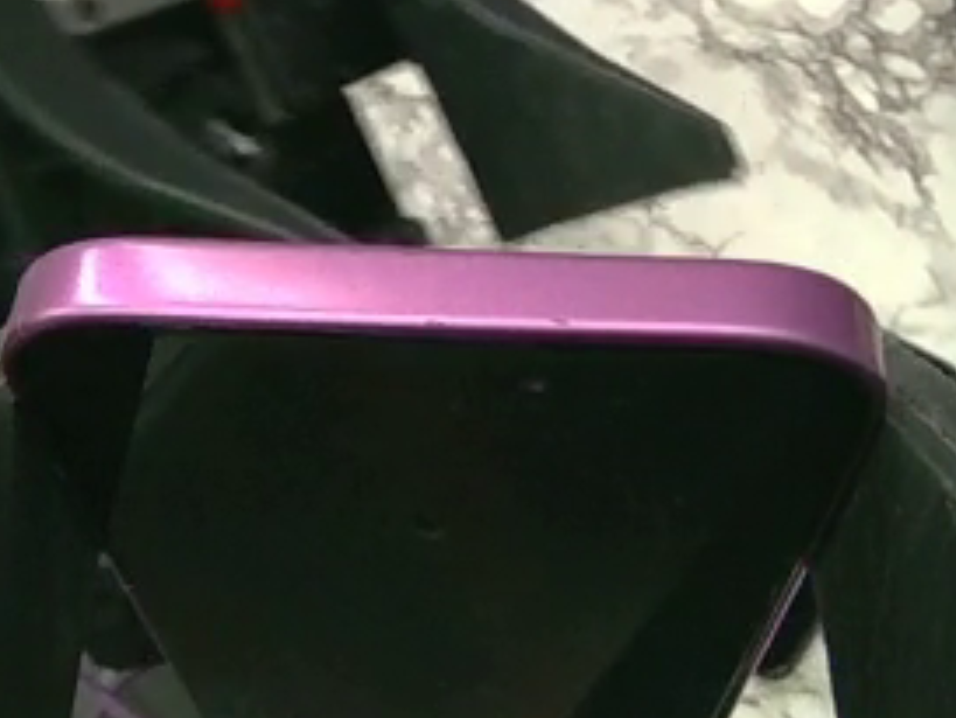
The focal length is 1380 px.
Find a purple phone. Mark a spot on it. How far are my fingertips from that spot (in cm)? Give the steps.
Where the fingertips would meet: at (450, 338), depth ≈ 14.9 cm
Purple phone: at (474, 516), depth ≈ 12.3 cm
Forward = object depth - fingertip depth = 12.3 - 14.9 = -2.6 cm
Right of the fingertips ≈ 0.3 cm
Down from the fingertips ≈ 1.3 cm
Straight-line distance = √(forward² + right² + down²) = √((-2.6)² + 0.3² + 1.3²) = 2.9 cm
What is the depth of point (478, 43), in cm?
32.6
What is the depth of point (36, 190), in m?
0.25
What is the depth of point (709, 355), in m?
0.10
